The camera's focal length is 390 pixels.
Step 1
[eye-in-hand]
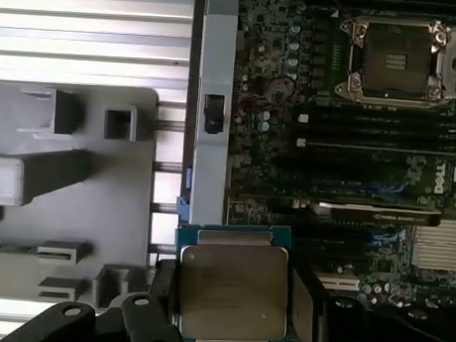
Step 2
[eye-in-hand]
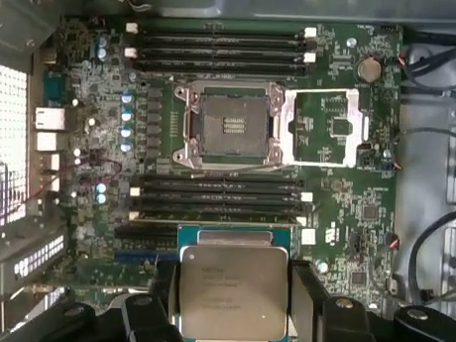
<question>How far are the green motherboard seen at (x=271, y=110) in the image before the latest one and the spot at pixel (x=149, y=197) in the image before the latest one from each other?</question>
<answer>13.9 centimetres</answer>
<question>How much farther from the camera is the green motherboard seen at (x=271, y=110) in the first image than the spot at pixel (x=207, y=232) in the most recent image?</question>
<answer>18.5 centimetres</answer>
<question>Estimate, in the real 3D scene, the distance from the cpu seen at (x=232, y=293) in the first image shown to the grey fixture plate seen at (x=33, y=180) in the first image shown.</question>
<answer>15.6 centimetres</answer>
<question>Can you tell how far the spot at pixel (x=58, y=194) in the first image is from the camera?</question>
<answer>36.2 centimetres</answer>
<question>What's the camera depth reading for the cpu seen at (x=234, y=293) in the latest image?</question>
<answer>15.8 centimetres</answer>
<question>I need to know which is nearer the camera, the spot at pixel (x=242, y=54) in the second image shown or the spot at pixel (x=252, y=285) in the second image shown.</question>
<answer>the spot at pixel (x=252, y=285) in the second image shown</answer>
